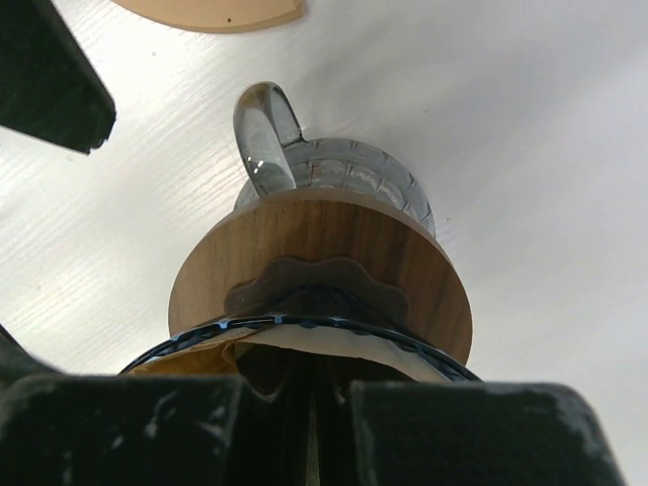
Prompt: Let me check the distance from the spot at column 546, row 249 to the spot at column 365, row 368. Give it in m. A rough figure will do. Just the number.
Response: 0.19

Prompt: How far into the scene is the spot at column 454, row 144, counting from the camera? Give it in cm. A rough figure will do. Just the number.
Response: 21

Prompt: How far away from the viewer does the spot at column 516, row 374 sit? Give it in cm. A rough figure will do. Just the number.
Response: 25

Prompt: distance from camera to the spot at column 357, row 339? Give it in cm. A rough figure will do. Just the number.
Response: 9

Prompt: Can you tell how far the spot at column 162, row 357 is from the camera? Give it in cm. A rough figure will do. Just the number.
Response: 9

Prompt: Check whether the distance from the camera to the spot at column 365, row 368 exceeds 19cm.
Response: no

